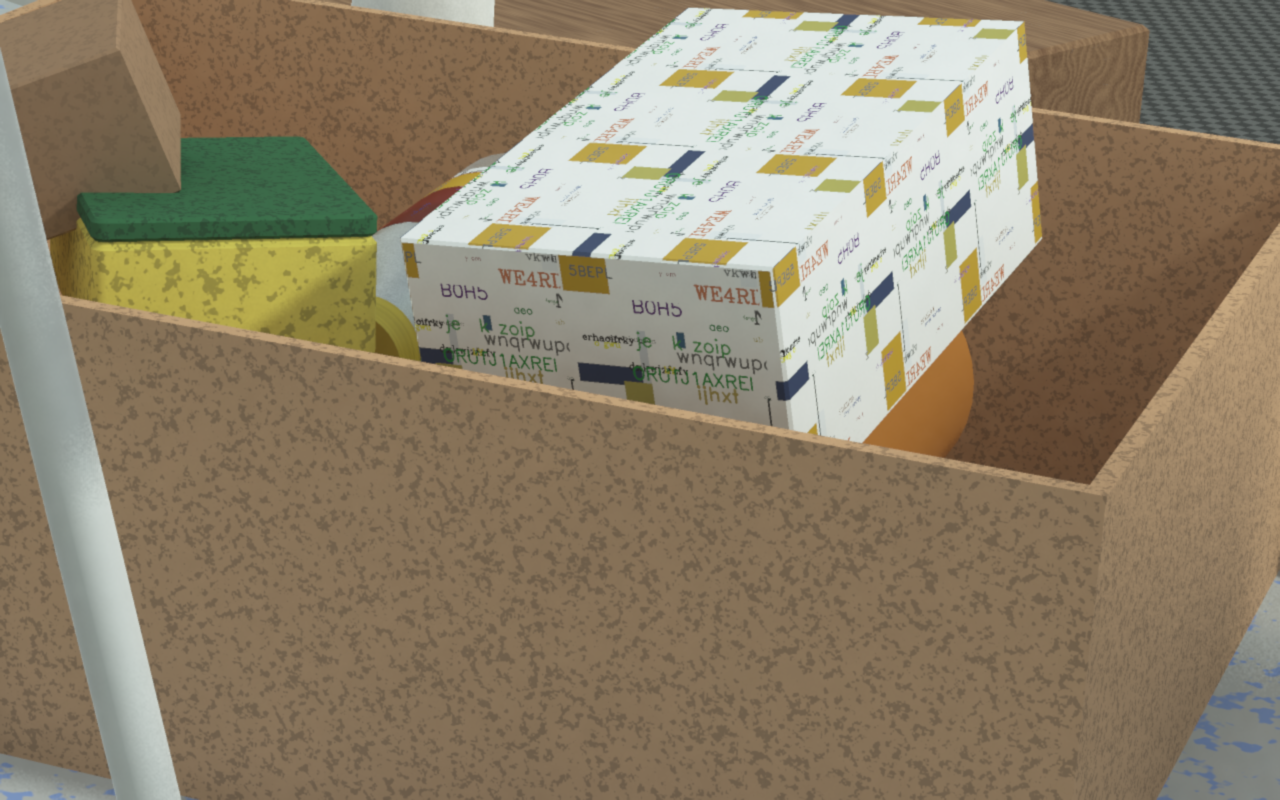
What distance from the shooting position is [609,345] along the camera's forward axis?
0.796 m

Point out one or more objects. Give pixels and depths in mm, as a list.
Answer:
- sponge (234,244): 868 mm

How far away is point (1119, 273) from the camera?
1.012 meters

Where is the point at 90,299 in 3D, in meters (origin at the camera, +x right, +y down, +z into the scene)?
(-0.139, -0.025, 0.865)

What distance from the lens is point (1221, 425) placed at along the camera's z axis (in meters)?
0.848

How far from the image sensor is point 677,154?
837 mm

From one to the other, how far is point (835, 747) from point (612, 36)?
166.0cm

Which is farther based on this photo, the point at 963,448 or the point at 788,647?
the point at 963,448

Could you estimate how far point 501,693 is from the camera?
0.784 meters

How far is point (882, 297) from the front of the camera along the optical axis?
2.703ft

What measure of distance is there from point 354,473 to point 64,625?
3.64 inches

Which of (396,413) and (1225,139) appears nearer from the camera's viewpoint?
(396,413)

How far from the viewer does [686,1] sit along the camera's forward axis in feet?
8.182

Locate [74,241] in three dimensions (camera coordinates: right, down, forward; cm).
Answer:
(-14.9, -4.2, 89.9)

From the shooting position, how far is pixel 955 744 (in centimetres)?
74.7

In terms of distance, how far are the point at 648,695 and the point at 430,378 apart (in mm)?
87

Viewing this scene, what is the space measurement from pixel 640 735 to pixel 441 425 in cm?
8.4
